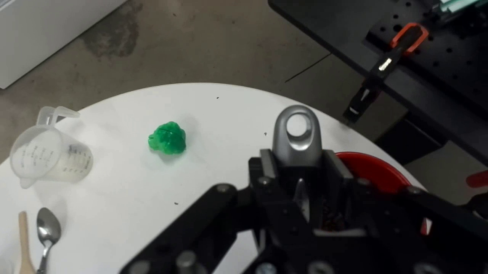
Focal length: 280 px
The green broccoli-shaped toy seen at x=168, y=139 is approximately 5.8 centimetres in width.
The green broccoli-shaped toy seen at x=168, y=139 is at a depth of 41.7 centimetres.
